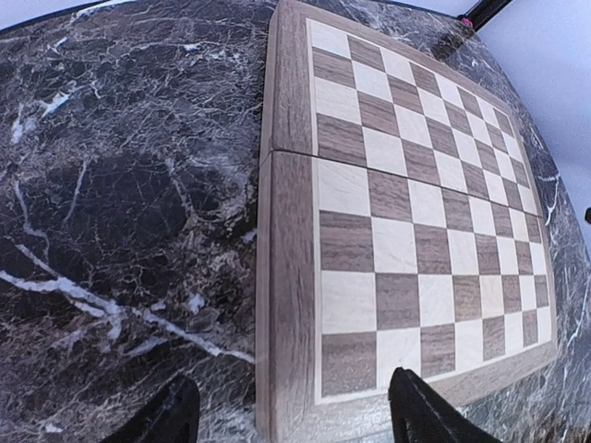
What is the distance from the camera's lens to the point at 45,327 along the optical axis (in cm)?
11.3

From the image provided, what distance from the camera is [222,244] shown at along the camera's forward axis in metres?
0.16

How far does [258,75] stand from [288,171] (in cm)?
8.9

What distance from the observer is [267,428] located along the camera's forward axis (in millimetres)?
121

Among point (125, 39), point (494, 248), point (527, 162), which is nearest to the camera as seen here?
point (125, 39)

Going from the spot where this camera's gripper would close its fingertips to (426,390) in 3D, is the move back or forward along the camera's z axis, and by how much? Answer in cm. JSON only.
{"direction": "back", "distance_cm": 1.7}

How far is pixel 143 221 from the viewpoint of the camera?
0.15 meters

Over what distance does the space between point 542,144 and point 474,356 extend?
1.329ft

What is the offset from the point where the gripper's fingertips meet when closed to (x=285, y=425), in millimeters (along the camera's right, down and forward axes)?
(-3, 34, 26)

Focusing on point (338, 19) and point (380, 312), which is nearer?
point (380, 312)

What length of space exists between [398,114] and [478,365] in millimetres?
177

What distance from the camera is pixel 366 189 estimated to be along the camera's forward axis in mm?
168

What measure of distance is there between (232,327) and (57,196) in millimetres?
112

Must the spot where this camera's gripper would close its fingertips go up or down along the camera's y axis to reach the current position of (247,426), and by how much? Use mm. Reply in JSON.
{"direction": "down", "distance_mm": 47}

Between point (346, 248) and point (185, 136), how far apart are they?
0.349ft

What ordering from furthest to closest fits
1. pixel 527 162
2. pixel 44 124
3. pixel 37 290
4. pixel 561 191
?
pixel 561 191
pixel 527 162
pixel 44 124
pixel 37 290

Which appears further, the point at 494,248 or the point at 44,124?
the point at 494,248

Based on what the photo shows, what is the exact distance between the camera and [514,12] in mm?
387

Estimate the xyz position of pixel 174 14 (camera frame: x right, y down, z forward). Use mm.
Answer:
(-84, -154, 190)

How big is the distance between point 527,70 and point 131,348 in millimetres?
678

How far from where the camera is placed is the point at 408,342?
152mm

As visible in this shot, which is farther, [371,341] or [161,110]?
[161,110]

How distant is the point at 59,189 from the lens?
0.436 ft

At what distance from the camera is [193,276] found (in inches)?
5.82

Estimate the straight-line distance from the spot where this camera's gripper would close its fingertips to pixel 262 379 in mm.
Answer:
46

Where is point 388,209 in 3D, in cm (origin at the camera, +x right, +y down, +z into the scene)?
(5.6, -0.7, 17.0)

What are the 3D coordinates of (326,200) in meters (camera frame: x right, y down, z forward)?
(0.019, -0.011, 0.157)
